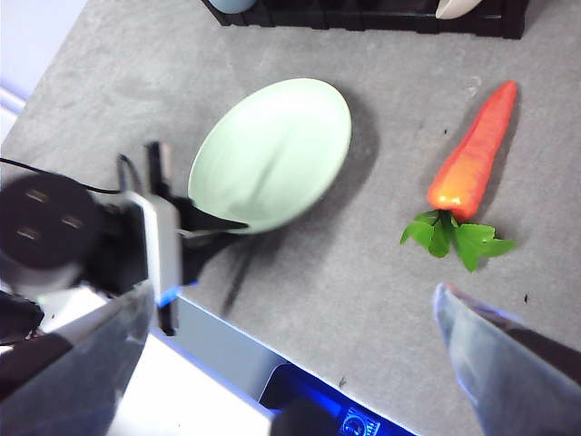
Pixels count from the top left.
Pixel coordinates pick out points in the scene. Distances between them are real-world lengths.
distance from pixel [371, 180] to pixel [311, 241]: 0.085 m.
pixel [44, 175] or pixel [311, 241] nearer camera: Pixel [44, 175].
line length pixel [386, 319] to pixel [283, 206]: 0.160 m.
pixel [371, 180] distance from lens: 0.407 m.
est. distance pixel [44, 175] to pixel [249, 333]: 0.232 m.
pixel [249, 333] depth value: 0.407 m.
